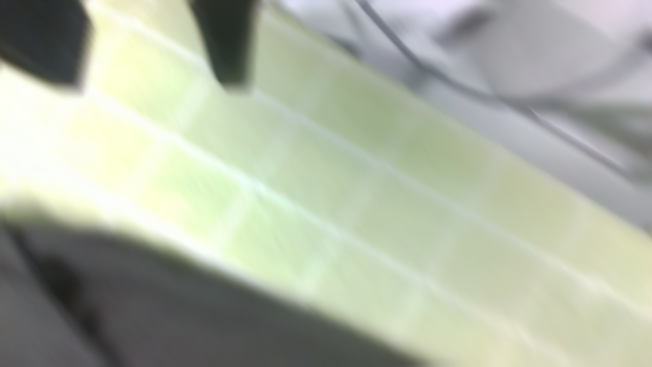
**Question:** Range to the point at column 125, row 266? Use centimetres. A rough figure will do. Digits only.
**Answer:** 22

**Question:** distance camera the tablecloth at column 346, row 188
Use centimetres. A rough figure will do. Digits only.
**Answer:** 23

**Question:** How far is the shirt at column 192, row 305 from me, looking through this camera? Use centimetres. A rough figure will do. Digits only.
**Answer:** 22

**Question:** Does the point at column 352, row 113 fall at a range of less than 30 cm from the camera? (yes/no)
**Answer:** yes

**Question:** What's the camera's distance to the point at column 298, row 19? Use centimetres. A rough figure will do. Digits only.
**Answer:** 25

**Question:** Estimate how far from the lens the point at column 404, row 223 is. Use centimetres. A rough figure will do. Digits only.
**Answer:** 23

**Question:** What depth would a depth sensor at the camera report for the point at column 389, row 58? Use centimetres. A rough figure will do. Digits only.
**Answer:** 25

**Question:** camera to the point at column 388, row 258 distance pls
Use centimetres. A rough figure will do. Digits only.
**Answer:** 23

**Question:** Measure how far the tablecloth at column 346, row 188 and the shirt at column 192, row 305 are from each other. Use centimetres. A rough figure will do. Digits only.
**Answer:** 9

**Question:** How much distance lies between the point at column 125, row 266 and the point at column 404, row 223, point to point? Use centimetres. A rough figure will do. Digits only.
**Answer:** 14

